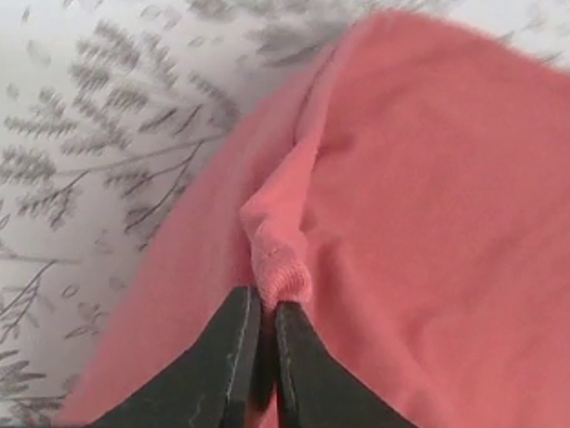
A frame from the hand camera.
How much extra depth does point (459, 91) have over point (77, 252)?
A: 7 cm
B: 11 cm
C: 19 cm
D: 4 cm
A
When you look at this picture and think about how far things are from the camera, which would you say is nearer, point (485, 142) or point (104, 376)?
A: point (104, 376)
B: point (485, 142)
A
Where along the depth axis is point (213, 121), counting from the camera?
A: 13 cm
B: 29 cm
B
